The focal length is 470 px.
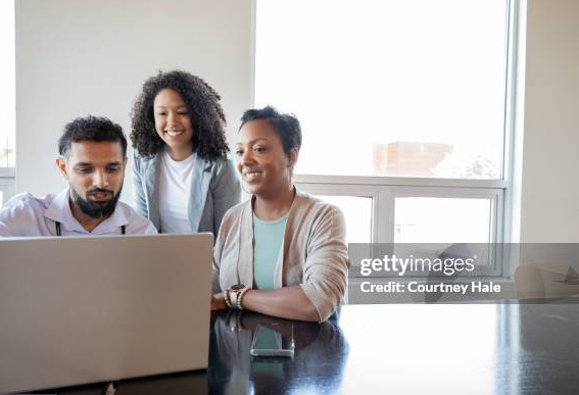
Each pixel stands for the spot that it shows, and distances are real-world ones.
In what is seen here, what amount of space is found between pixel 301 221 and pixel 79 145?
32.2 inches

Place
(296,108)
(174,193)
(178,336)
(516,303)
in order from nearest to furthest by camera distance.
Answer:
(178,336)
(516,303)
(174,193)
(296,108)

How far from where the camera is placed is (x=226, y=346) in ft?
3.82

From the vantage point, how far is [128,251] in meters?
0.90

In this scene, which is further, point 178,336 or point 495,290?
point 495,290

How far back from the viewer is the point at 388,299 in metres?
3.45

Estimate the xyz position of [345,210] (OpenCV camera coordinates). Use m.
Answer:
(0.40, 0.09, 3.29)

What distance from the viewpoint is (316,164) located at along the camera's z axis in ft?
10.5

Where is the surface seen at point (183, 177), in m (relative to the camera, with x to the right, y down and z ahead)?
(-0.48, -0.09, 2.12)

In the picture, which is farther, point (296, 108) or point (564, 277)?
point (296, 108)

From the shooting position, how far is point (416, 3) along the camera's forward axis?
333 cm

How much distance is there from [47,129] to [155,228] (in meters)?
1.27

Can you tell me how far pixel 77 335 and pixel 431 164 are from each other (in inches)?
115

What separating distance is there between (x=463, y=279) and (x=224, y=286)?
2448 millimetres

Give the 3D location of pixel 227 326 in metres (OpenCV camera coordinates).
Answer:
(-0.18, 0.37, 1.34)

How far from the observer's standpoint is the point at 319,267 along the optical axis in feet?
5.16

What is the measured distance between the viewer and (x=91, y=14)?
2.78m

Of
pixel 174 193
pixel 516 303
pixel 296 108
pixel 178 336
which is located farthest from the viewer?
pixel 296 108

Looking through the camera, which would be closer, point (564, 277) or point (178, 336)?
point (178, 336)

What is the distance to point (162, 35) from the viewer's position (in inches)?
112

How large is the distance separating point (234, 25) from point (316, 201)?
5.32 feet

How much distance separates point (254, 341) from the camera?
3.82 feet

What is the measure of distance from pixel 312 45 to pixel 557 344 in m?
2.48
